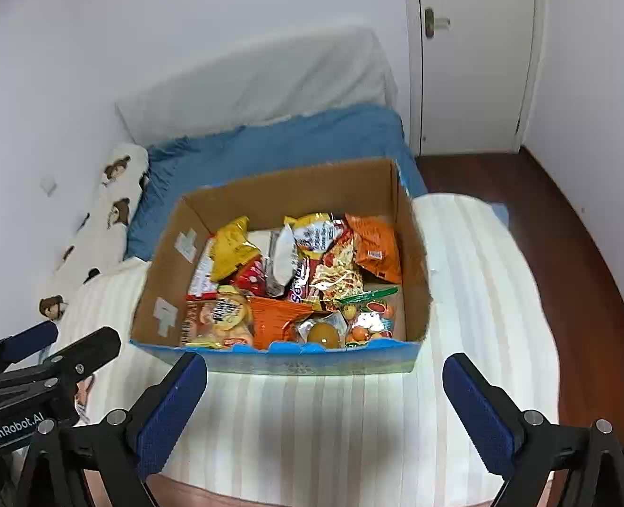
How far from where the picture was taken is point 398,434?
0.847ft

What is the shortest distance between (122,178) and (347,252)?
1.36 m

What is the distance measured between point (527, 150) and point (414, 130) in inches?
36.52

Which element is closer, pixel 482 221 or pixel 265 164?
pixel 482 221

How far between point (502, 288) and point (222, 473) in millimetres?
429

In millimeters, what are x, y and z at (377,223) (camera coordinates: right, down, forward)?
(90, -42, 392)

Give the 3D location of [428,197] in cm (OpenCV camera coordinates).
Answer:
(19.4, -9.6, 45.6)

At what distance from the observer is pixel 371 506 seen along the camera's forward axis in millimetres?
215

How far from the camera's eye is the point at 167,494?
0.847 ft

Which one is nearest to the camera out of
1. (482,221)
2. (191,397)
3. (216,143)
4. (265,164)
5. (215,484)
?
(191,397)

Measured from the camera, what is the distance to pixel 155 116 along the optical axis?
1.42 metres

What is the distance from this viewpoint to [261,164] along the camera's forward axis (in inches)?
48.07

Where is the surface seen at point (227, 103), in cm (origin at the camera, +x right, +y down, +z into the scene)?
(-47.1, -83.7, 141.6)

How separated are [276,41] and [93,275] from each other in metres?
1.37

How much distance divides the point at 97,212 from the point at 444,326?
1.48 meters

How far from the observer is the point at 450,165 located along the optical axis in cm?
168.7

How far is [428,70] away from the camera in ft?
4.33

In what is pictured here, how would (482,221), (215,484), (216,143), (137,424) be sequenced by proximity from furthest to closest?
(216,143), (482,221), (215,484), (137,424)

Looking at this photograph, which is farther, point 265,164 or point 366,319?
point 265,164

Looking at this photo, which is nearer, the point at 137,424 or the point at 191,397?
the point at 137,424

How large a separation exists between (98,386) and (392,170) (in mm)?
573

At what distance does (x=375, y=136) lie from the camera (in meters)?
1.16

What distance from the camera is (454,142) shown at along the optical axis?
170.9 cm
